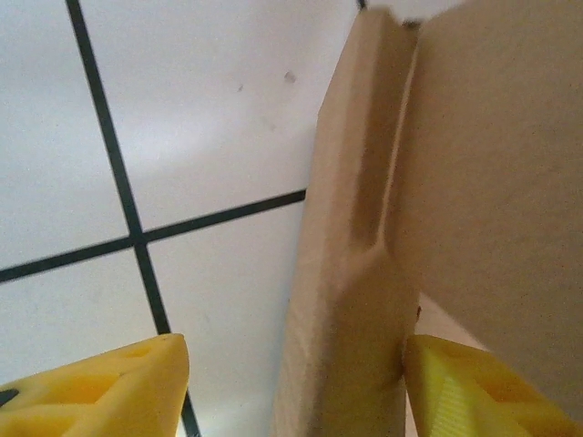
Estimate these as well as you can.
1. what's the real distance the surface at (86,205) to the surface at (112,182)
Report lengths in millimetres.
10
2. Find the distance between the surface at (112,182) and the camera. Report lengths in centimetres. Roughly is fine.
11
